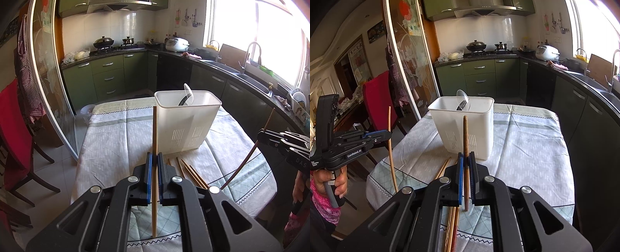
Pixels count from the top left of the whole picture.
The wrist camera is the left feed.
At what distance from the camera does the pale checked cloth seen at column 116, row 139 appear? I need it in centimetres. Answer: The pale checked cloth seen at column 116, row 139 sits about 34.9 centimetres away.
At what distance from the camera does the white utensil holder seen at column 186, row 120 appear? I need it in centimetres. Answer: The white utensil holder seen at column 186, row 120 sits about 23.7 centimetres away.
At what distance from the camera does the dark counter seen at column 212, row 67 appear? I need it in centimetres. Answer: The dark counter seen at column 212, row 67 sits about 86.6 centimetres away.
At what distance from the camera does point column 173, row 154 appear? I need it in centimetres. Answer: Point column 173, row 154 sits about 31.7 centimetres away.
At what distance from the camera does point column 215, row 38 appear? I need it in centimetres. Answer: Point column 215, row 38 sits about 117.2 centimetres away.
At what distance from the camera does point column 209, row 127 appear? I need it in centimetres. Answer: Point column 209, row 127 sits about 27.1 centimetres away.
